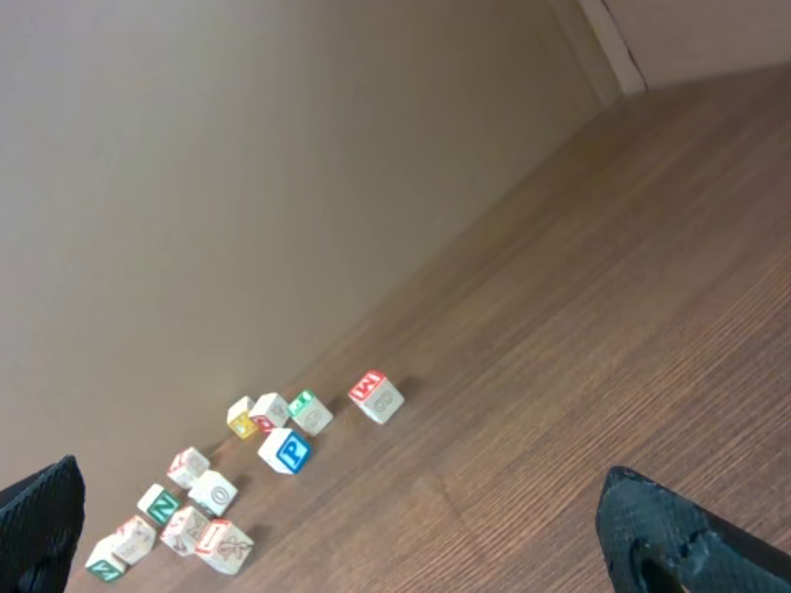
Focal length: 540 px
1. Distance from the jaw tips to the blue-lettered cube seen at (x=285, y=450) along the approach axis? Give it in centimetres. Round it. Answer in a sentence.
The gripper's remaining advance to be level with the blue-lettered cube seen at (x=285, y=450) is 31 cm.
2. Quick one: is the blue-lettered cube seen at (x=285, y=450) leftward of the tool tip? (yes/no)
yes
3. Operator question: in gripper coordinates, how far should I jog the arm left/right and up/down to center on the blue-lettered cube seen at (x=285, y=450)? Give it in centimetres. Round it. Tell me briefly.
Shift 5 cm left and 26 cm down.
